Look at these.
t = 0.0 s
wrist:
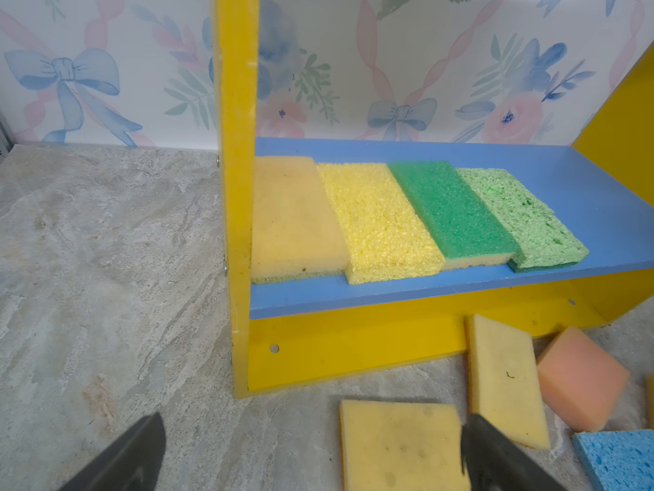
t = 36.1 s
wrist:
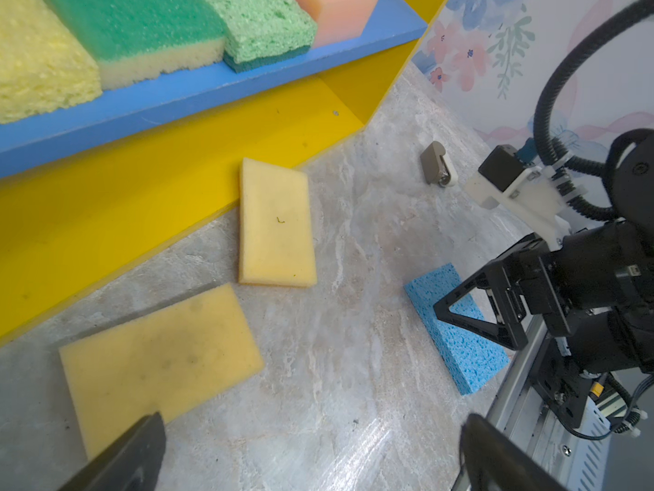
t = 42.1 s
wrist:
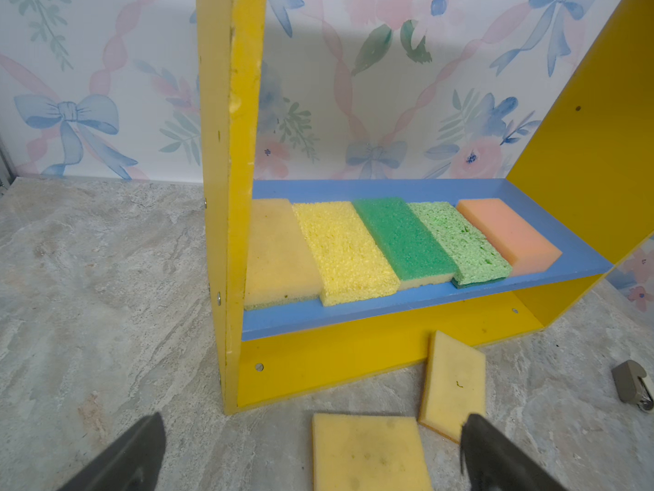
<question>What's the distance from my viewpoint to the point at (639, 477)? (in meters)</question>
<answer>0.382</answer>
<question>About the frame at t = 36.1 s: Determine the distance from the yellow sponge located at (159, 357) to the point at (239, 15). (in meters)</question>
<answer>0.204</answer>
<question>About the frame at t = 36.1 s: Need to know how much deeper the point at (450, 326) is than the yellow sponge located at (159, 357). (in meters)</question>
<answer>0.135</answer>
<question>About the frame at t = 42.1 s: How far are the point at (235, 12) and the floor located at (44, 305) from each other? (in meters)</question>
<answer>0.419</answer>
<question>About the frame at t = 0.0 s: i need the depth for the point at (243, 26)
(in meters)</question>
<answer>0.091</answer>
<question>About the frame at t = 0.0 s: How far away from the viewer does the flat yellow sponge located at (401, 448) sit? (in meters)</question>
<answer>0.270</answer>
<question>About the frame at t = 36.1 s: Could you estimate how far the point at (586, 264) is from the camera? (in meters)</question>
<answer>0.246</answer>
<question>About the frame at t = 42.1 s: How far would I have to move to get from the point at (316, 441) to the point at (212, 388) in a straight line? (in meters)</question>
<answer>0.125</answer>
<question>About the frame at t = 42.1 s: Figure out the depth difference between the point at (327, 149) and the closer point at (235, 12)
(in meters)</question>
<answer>0.550</answer>
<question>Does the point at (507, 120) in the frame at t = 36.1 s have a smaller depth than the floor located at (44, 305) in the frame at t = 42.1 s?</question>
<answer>No.</answer>
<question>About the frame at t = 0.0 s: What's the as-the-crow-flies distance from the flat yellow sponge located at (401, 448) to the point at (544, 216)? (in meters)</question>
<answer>0.234</answer>
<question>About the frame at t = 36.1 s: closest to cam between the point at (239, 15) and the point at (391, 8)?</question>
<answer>point at (239, 15)</answer>
